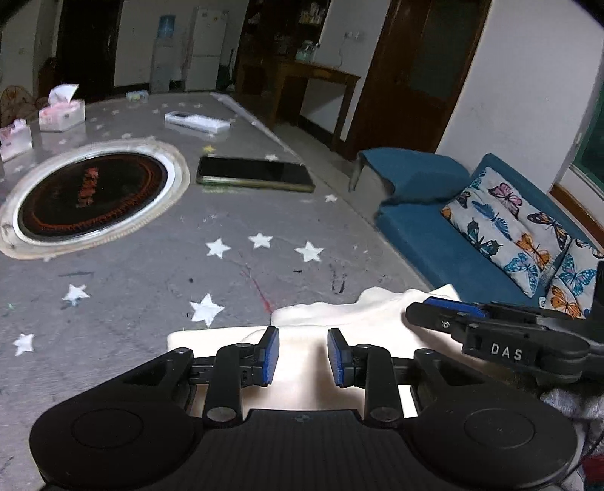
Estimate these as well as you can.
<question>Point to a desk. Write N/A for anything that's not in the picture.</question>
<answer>[151, 272]</answer>
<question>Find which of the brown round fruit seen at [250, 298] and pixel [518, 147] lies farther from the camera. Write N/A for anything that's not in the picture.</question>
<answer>N/A</answer>
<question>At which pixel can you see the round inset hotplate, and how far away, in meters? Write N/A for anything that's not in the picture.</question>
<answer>[91, 195], 0.282 m</answer>
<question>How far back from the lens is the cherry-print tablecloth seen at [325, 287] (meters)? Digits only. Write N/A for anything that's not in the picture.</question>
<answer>N/A</answer>
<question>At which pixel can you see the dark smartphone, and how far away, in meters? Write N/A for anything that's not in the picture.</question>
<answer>[257, 176], 0.368 m</answer>
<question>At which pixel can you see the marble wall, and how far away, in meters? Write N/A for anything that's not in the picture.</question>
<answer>N/A</answer>
